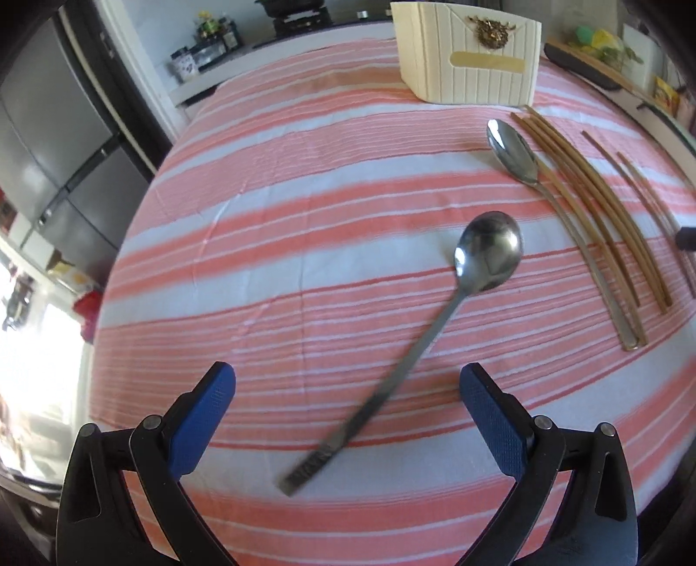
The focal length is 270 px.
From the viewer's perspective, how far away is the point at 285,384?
4.88 inches

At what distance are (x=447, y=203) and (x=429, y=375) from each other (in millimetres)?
110

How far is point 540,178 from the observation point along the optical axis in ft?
0.521

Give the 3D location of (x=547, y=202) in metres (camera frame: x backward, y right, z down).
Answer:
(-0.148, 0.146, -0.062)

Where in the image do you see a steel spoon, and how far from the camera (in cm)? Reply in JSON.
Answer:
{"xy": [440, 322], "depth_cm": 12.6}

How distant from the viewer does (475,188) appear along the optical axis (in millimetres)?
164

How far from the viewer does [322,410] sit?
0.115 m

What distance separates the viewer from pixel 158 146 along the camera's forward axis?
550mm

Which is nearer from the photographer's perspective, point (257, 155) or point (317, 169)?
point (317, 169)

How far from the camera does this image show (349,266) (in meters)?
0.151

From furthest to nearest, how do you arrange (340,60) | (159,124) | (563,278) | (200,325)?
(159,124), (340,60), (200,325), (563,278)

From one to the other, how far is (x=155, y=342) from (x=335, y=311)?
5.16 inches

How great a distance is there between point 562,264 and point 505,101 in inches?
9.03

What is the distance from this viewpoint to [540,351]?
10.6cm

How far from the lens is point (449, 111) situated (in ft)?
0.724

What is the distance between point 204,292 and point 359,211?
116 mm

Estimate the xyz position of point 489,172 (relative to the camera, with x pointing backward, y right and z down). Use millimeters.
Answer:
(-170, 109, -88)

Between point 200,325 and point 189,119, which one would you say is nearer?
point 200,325
